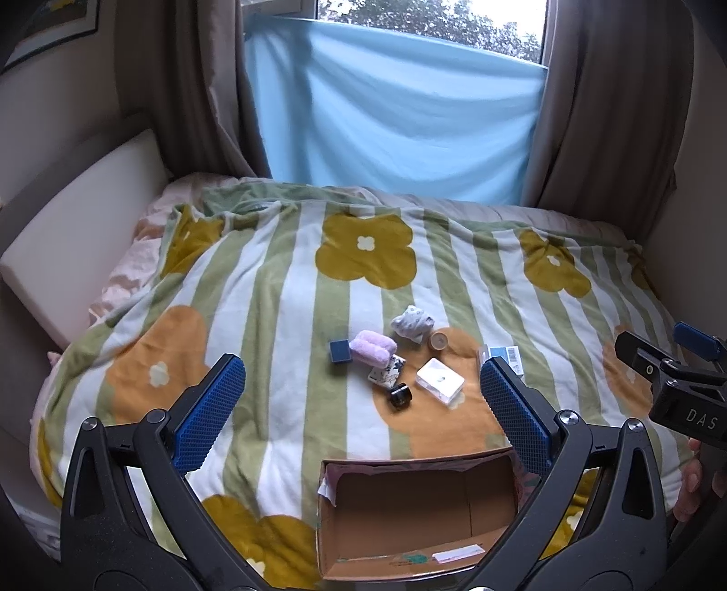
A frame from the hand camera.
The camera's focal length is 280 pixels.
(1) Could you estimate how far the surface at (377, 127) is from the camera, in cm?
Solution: 69.0 cm.
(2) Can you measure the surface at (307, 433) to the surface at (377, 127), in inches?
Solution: 29.1 in.
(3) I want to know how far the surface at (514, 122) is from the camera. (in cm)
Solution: 61.0 cm.
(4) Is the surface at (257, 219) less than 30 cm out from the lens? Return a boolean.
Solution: False
